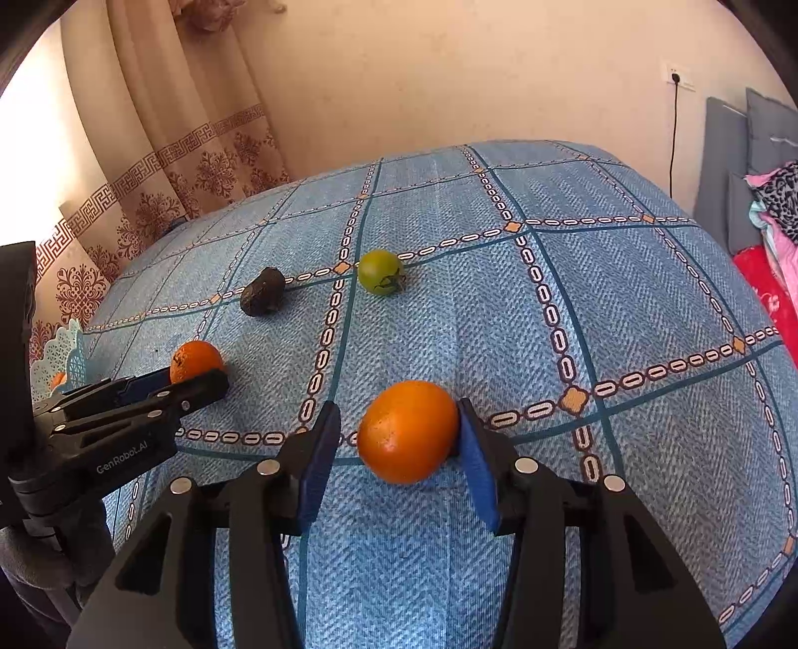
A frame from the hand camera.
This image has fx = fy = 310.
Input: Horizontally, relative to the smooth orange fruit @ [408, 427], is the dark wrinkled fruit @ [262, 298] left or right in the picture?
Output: left
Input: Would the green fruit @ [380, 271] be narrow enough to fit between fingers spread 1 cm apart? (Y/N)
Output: N.
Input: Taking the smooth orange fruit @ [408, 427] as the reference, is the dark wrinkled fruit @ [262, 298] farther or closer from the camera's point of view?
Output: farther
